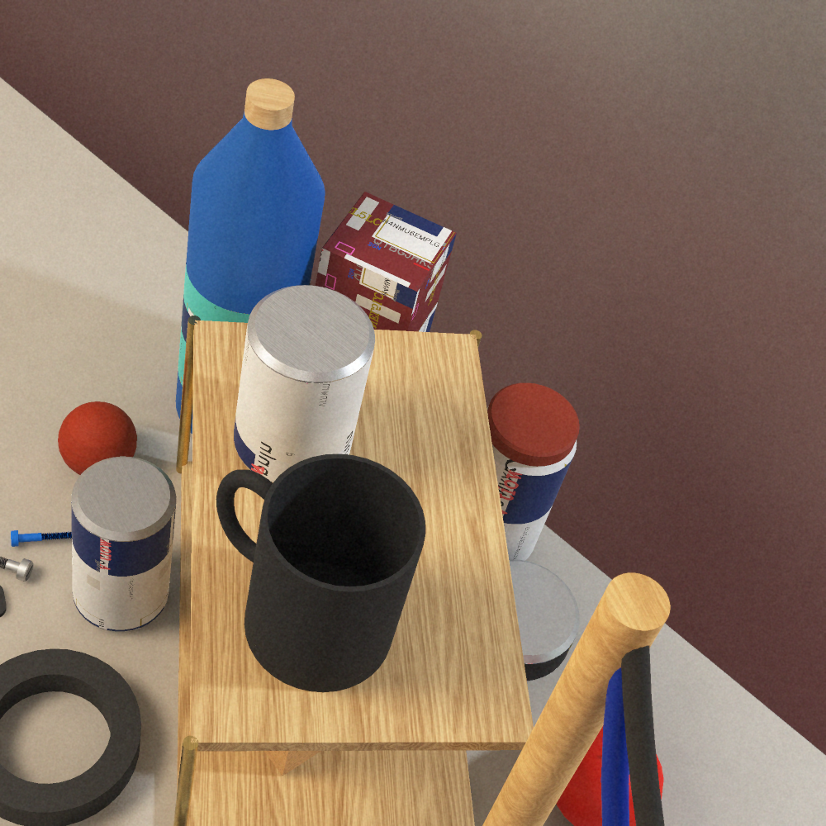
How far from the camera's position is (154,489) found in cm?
94.3

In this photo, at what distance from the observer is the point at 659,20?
119.0 centimetres

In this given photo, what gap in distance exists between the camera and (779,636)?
1488 millimetres

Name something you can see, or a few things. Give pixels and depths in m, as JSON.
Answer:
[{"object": "bolt", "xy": [36, 537], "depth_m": 1.037}, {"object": "can", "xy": [121, 543], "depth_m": 0.921}]

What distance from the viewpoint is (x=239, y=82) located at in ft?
5.29

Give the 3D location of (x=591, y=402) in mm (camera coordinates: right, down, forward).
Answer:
(182, -11, 1495)

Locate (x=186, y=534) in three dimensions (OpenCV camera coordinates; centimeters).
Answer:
(-16.4, 8.8, 105.7)

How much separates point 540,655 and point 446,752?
95 millimetres

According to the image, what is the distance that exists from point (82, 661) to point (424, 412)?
10.98 inches

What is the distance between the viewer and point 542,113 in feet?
4.37

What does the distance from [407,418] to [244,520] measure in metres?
0.14

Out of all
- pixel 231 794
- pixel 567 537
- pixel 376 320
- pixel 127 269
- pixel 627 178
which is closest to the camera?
pixel 231 794

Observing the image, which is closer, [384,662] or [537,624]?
[384,662]

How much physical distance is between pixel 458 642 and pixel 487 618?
26mm

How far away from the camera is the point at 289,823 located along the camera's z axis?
0.94 meters

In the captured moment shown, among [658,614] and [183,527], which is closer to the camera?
[658,614]

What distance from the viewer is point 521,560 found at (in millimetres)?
1068

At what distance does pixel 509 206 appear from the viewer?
1.43 metres
